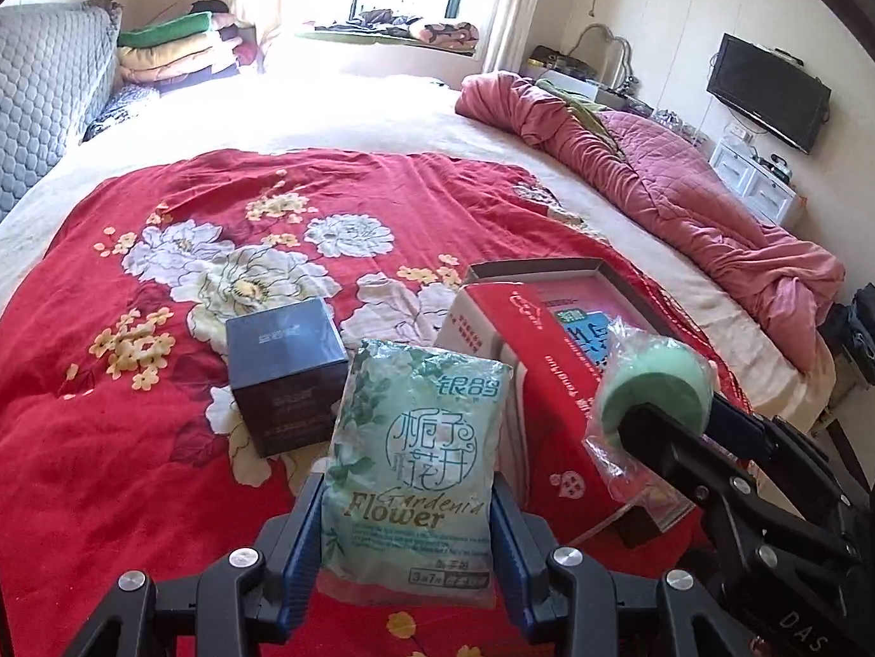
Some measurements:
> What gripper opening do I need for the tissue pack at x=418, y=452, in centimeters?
Around 4.5 cm.
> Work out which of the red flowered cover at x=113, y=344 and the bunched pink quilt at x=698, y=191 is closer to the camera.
The red flowered cover.
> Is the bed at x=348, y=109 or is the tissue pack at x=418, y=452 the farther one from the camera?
The bed.
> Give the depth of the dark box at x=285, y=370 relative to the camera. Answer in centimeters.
Around 22.0 cm.
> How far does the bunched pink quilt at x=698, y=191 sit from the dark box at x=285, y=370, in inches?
Around 37.7 in.
